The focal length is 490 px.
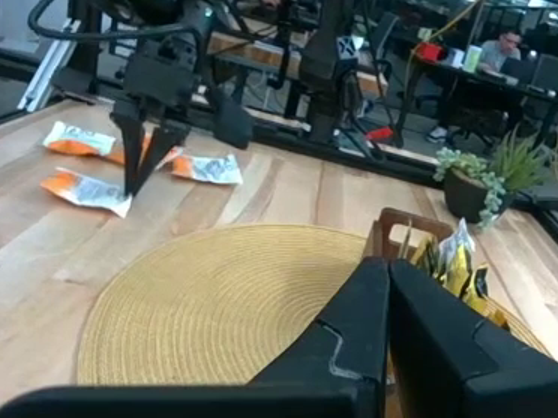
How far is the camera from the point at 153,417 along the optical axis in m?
0.04

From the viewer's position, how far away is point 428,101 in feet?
12.24

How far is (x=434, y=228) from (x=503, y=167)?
239 mm

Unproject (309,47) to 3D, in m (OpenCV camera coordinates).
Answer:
(0.045, -0.230, 0.690)

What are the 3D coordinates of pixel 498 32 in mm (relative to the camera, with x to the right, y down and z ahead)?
(1733, -1401, 3622)

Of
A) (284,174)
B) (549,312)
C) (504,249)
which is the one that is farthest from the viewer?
(284,174)

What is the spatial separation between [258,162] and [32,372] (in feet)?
1.39

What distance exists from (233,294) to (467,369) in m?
0.33

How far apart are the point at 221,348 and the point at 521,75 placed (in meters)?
3.83

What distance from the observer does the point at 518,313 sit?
1.465 feet

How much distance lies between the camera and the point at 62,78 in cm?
46.6

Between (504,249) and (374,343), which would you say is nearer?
(374,343)

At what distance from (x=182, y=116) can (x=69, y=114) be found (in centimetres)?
26.2

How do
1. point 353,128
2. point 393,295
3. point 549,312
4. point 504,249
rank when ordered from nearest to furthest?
1. point 393,295
2. point 549,312
3. point 504,249
4. point 353,128

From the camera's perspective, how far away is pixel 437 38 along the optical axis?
3631 mm

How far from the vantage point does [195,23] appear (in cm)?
46.6

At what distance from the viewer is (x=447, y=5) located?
3.61 metres

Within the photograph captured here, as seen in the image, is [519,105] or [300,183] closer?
[300,183]

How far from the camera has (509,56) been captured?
3446 mm

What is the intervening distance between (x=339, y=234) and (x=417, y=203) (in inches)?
7.67

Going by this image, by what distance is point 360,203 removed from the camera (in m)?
0.62

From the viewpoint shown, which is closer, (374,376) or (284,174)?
(374,376)

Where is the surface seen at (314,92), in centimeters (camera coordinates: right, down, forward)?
(5.5, -17.5, 72.9)
